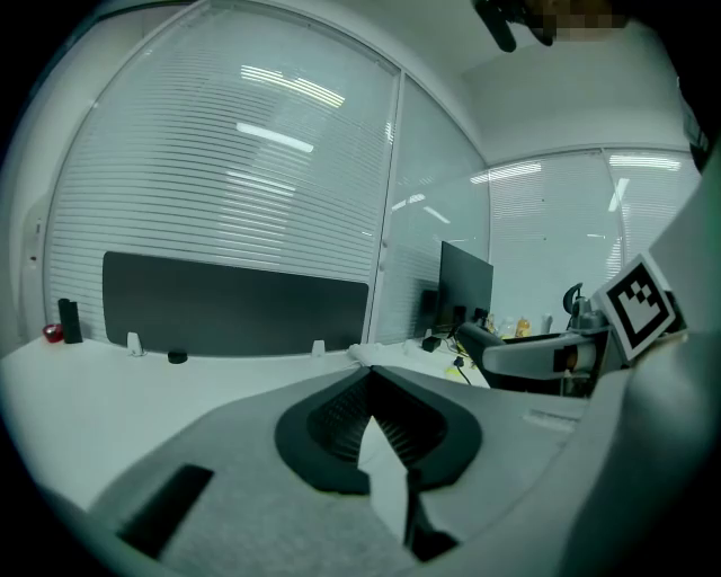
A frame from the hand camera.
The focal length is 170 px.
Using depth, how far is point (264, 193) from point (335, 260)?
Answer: 295 millimetres
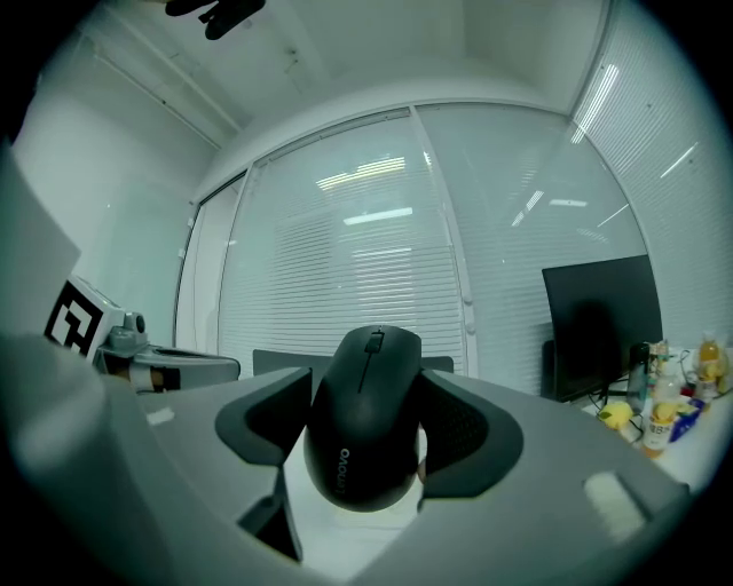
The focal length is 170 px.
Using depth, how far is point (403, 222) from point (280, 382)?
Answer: 657 millimetres
